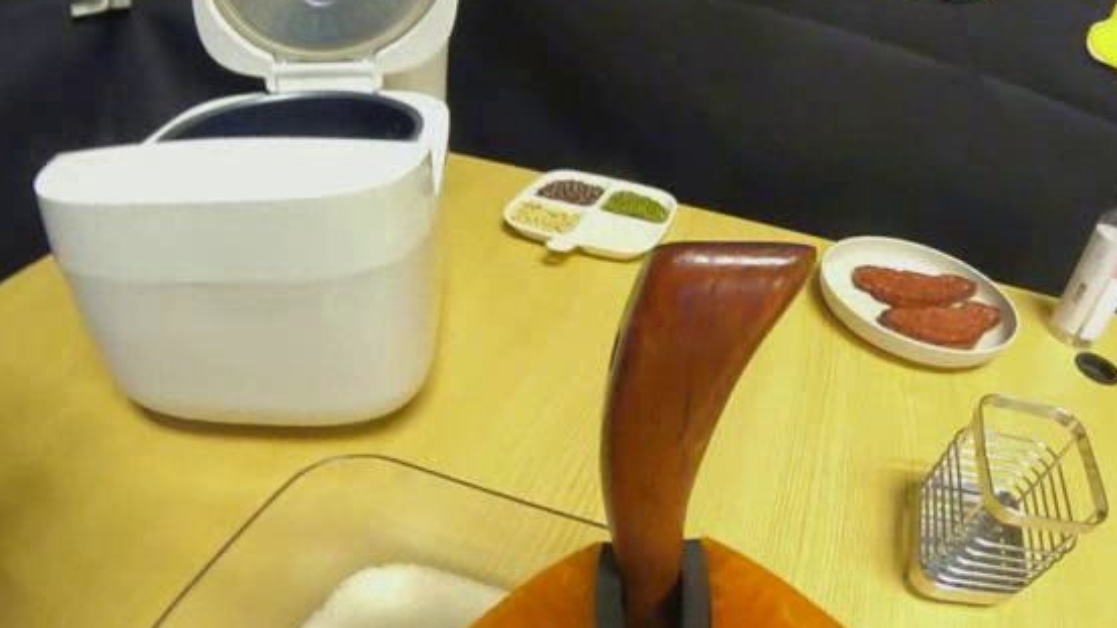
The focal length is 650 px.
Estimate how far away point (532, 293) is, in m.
0.524
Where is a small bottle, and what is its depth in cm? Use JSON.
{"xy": [1101, 263], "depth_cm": 50.4}
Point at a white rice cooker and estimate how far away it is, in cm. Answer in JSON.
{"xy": [251, 277], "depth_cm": 26.1}
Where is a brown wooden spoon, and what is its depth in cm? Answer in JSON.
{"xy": [675, 388], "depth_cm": 10.0}
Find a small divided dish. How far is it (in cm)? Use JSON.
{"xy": [588, 213], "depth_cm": 65.4}
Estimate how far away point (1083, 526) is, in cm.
22.9
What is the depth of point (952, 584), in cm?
28.0
